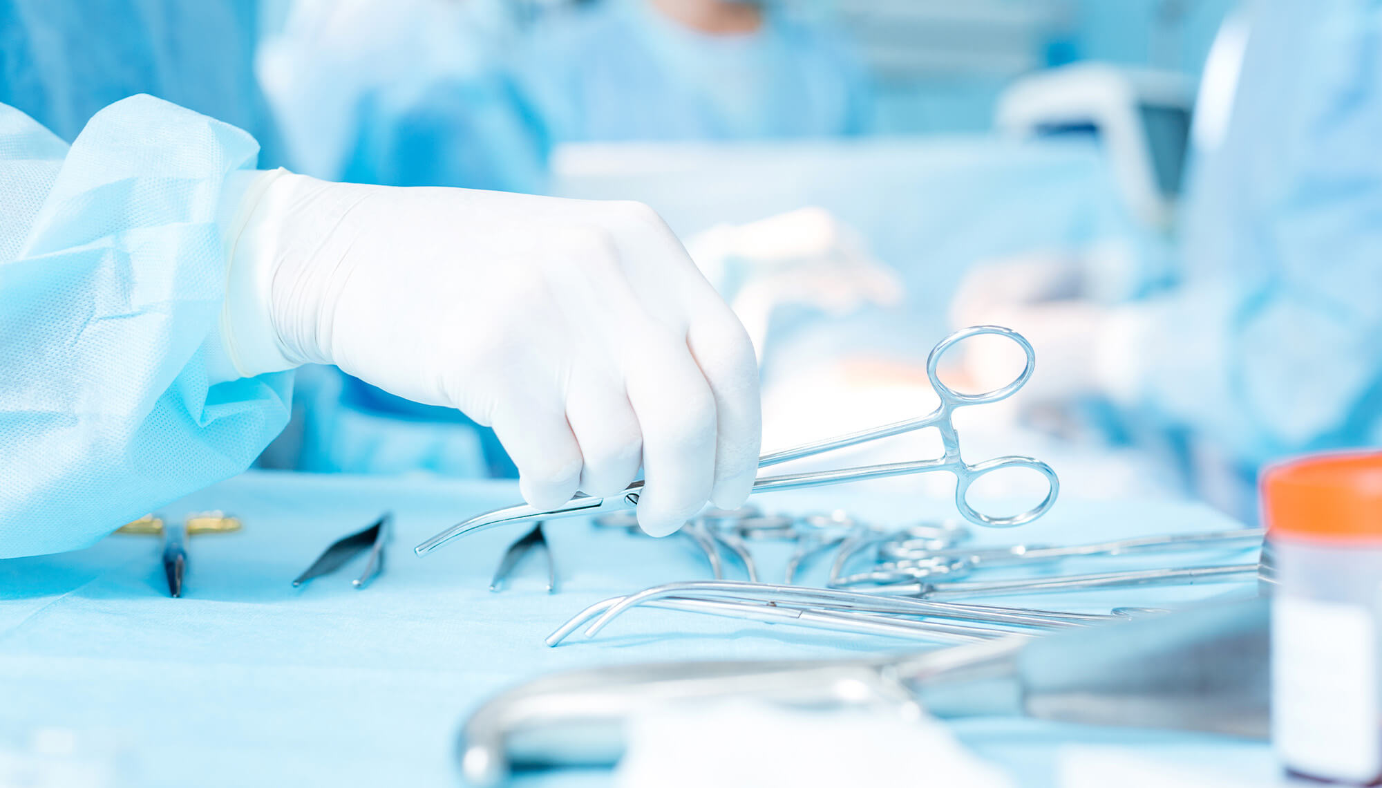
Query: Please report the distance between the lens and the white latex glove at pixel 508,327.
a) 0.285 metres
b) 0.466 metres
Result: a)
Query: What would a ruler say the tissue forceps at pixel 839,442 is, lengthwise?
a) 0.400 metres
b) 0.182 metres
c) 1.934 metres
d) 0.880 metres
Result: b)
